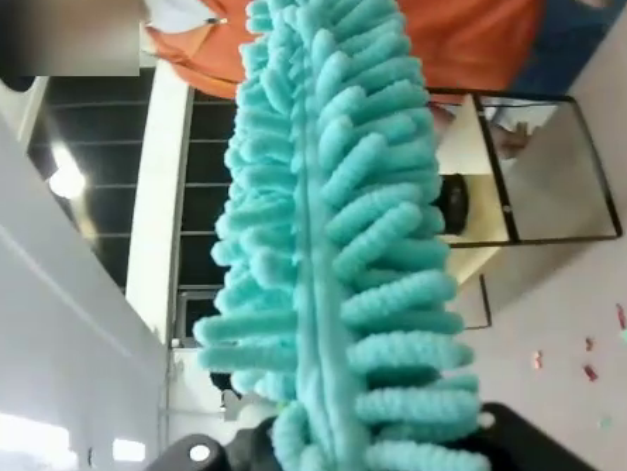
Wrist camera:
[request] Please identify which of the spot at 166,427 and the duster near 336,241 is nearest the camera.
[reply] the duster near 336,241
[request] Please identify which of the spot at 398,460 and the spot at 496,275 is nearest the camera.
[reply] the spot at 398,460
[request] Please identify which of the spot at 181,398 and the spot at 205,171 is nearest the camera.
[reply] the spot at 181,398
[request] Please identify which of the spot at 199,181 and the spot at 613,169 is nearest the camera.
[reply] the spot at 613,169
